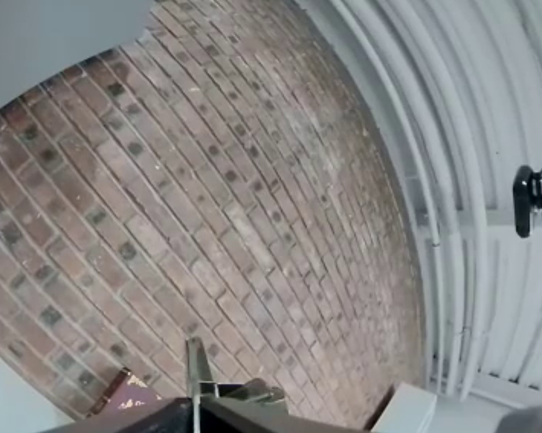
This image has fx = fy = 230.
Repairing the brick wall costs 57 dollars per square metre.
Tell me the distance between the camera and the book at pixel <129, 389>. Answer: 0.339 m
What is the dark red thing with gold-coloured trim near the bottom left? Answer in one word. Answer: Book
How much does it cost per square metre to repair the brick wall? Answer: It costs 57 dollars per square metre.
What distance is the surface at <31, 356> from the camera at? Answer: 0.250 m
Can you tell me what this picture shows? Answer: A tilted wide-angle view shows a reddish-brown brick wall, white pipes along a white ceiling, and part of a gripper at the bottom edge.
